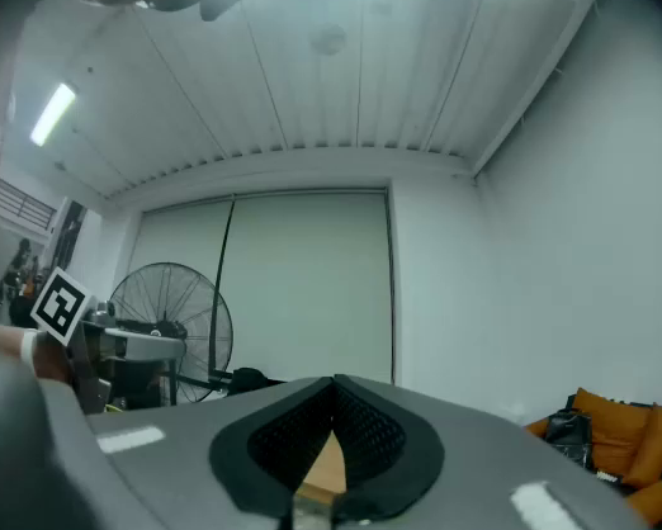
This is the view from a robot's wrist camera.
Estimate depth: the spot at 436,349. In m, please.
1.28
What depth would a depth sensor at the camera report for the spot at 198,208 (m)?
2.13
Which one's nearer, the spot at 232,171 or the spot at 266,117?
spot at 266,117
